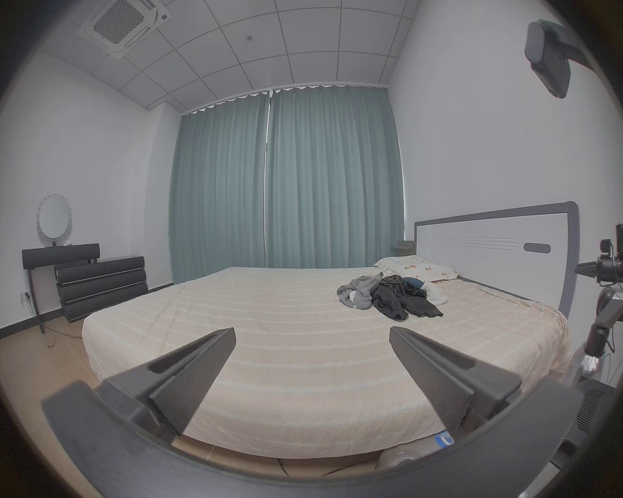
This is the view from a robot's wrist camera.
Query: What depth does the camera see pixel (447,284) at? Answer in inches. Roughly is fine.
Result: Approximately 34 inches
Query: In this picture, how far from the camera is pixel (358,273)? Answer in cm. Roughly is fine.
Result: Approximately 137 centimetres
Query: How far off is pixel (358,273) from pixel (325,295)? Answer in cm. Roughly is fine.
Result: Approximately 60 centimetres
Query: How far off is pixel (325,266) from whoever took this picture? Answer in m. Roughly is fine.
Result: Approximately 1.97 metres
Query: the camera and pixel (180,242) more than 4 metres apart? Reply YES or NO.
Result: NO
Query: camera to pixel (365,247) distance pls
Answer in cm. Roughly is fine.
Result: Approximately 193 centimetres
